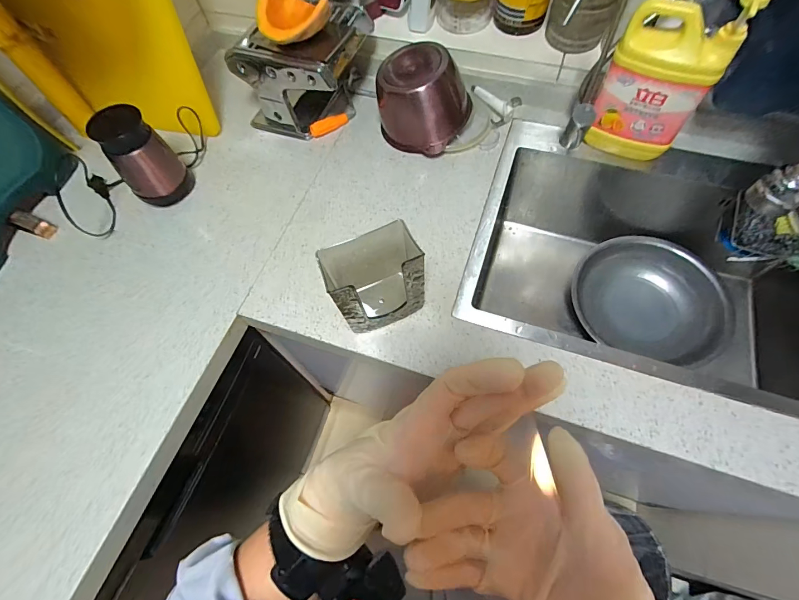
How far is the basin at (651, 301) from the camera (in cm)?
76.4
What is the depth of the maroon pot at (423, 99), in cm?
68.6
